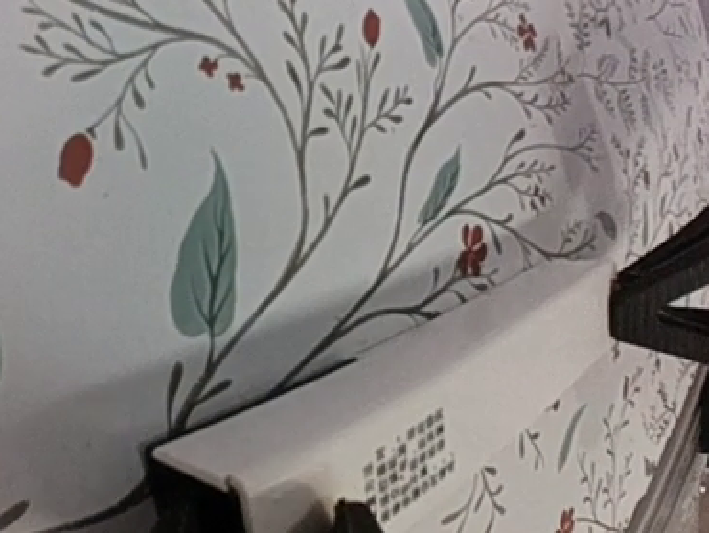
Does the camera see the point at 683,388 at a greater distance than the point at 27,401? yep
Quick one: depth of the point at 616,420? 27.7 cm
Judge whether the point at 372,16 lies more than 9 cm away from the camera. yep
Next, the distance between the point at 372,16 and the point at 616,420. 21.5 cm
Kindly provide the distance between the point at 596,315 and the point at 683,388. 24.9 cm
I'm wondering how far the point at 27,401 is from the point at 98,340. 1.5 cm
